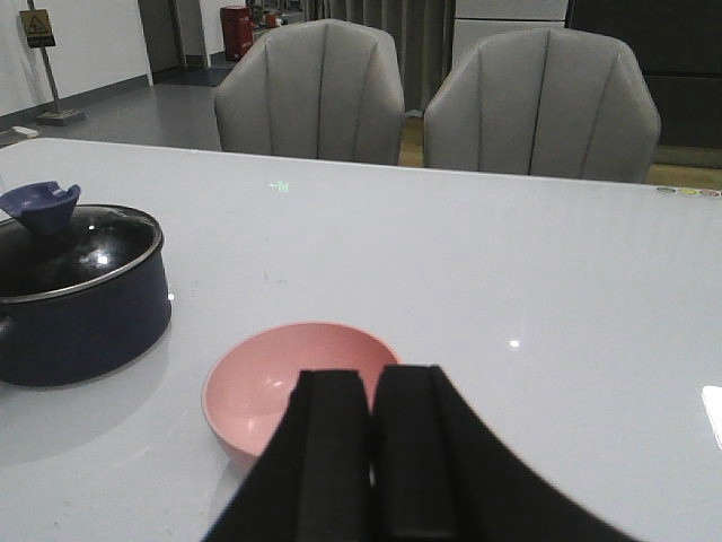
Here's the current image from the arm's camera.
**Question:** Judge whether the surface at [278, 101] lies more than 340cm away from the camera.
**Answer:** no

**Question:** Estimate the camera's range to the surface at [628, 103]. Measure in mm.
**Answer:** 1096mm

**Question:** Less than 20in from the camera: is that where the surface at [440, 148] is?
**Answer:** no

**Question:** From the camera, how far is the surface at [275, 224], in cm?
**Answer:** 72.4cm

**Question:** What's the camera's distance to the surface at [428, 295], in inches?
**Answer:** 22.3in

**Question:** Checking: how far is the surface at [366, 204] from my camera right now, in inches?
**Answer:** 30.6in

